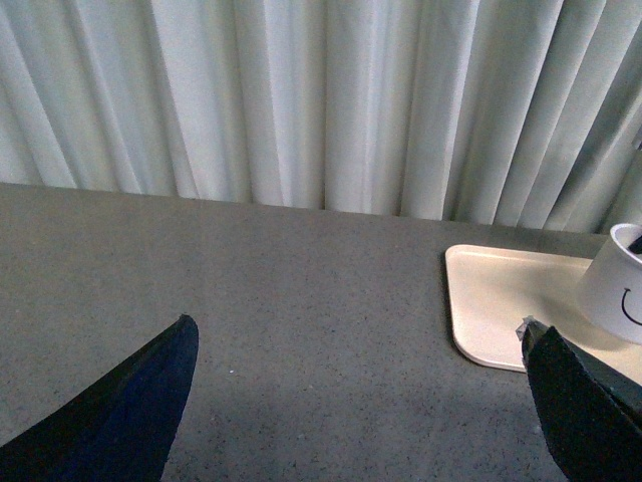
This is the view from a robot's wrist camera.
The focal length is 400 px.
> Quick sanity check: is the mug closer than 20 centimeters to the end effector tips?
No.
